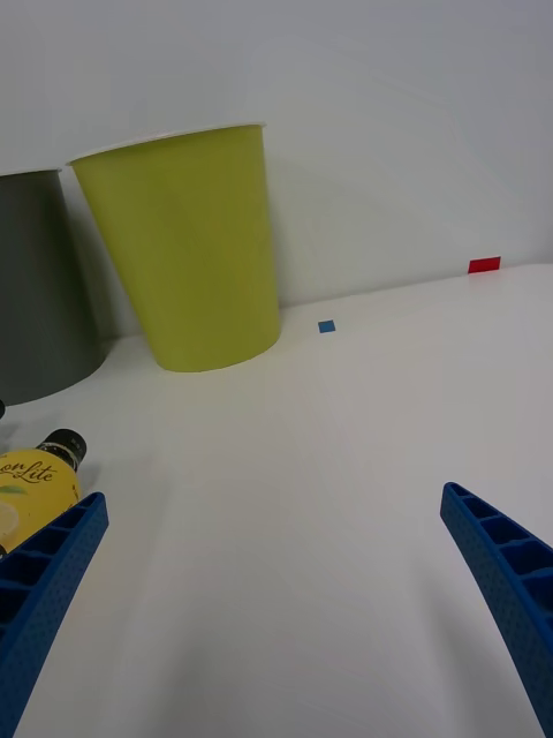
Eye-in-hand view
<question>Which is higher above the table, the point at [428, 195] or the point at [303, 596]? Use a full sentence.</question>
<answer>The one that's higher is the point at [428, 195].</answer>
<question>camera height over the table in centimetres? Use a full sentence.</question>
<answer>The lens's height over the table is 19.6 cm.</answer>
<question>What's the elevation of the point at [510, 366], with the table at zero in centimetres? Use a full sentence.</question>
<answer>Relative to the table, the height of the point at [510, 366] is 0.0 cm.</answer>
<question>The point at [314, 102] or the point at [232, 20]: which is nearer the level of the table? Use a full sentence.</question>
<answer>The one that's lower is the point at [314, 102].</answer>
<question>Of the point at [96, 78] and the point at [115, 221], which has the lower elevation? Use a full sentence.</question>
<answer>The one that's lower is the point at [115, 221].</answer>
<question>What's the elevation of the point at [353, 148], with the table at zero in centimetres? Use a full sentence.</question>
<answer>Relative to the table, the height of the point at [353, 148] is 19.1 cm.</answer>
